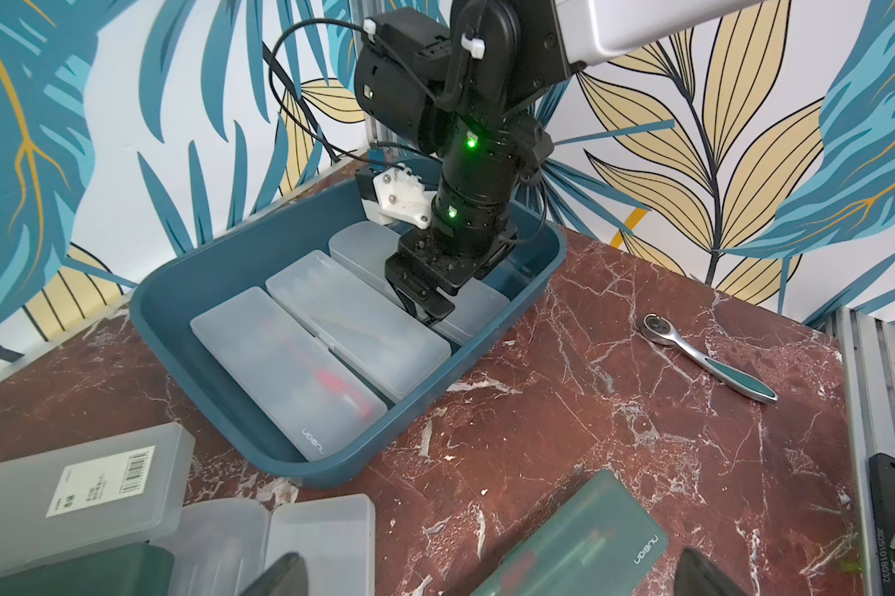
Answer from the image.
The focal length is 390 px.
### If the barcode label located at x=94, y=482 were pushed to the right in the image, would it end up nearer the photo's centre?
yes

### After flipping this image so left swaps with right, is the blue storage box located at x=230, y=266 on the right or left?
right

